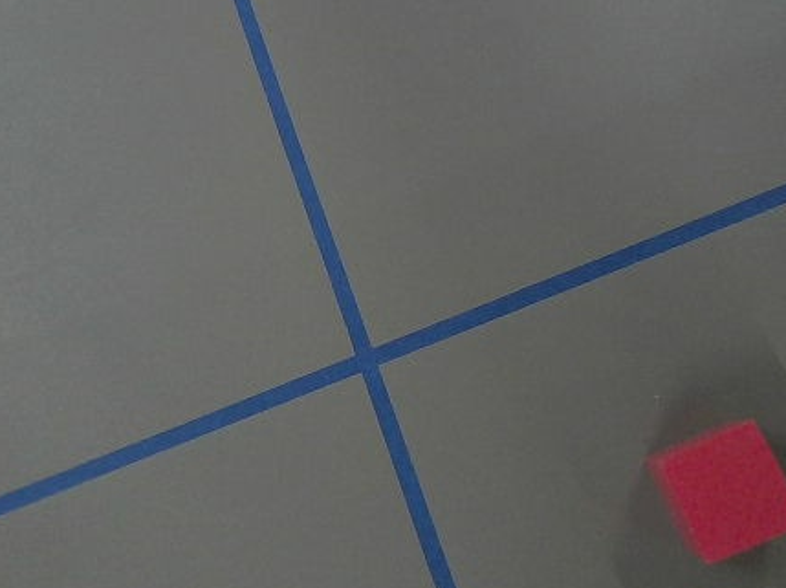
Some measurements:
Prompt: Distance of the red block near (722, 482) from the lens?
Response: 0.389 metres

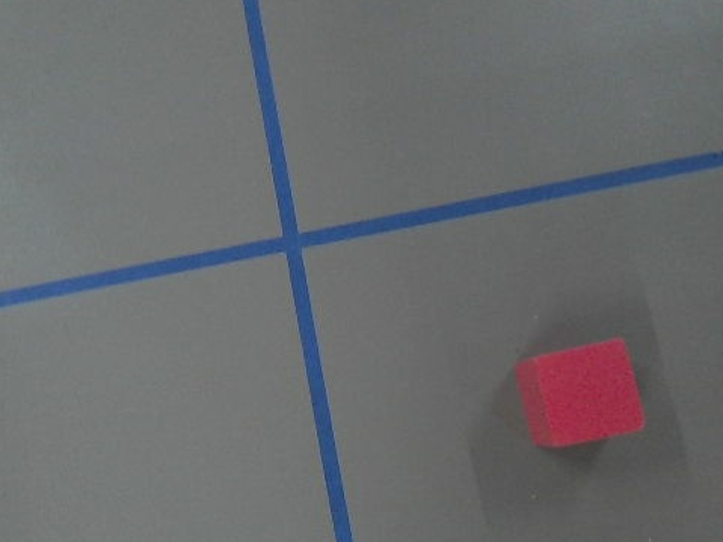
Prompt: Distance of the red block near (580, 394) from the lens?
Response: 0.370 metres

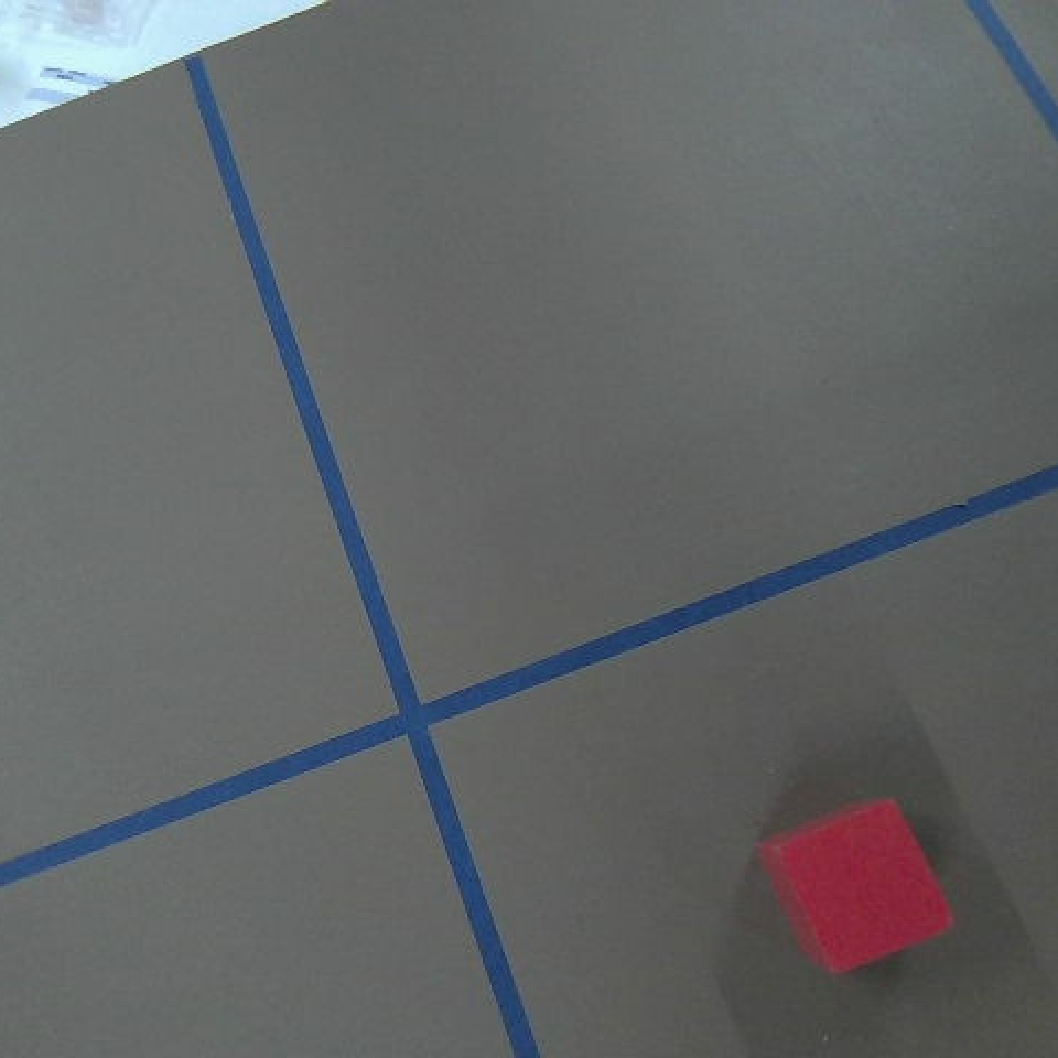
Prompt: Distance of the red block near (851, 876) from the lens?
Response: 0.381 metres

